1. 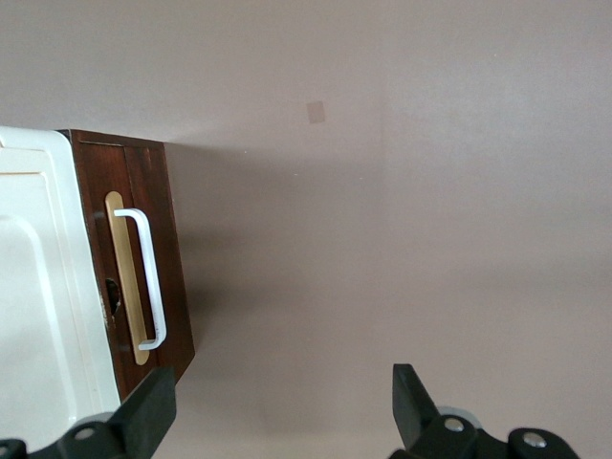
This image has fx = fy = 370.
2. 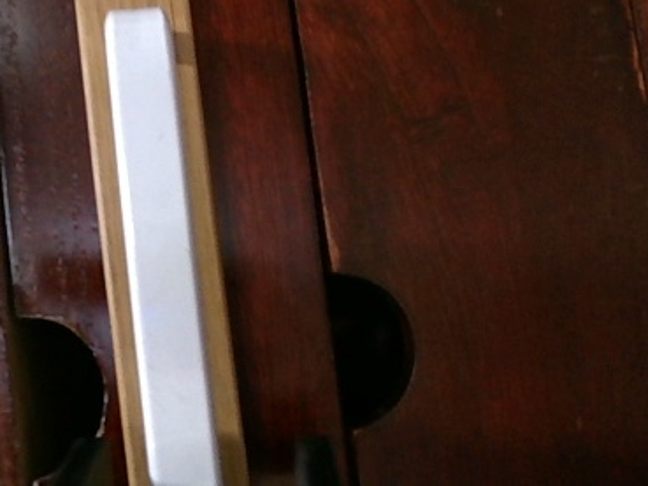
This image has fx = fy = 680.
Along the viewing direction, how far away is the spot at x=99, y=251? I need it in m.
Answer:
0.166 m.
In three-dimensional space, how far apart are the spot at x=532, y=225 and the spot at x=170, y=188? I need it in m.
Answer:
0.099 m.
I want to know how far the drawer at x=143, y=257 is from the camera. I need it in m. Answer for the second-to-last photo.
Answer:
0.427 m.
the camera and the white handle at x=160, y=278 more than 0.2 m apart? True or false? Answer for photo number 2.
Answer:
False.
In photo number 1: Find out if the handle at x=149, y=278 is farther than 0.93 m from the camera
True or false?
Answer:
False.
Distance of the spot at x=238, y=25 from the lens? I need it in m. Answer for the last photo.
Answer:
0.174 m.
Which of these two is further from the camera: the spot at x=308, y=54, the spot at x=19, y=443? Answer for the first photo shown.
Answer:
The spot at x=308, y=54.
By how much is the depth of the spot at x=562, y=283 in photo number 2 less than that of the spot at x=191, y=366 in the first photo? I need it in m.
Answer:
0.430 m.
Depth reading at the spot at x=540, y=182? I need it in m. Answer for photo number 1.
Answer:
0.532 m.
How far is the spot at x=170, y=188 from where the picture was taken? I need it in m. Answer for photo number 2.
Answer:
0.143 m.
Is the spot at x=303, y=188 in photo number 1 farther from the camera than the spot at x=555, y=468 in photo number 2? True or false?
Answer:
True.
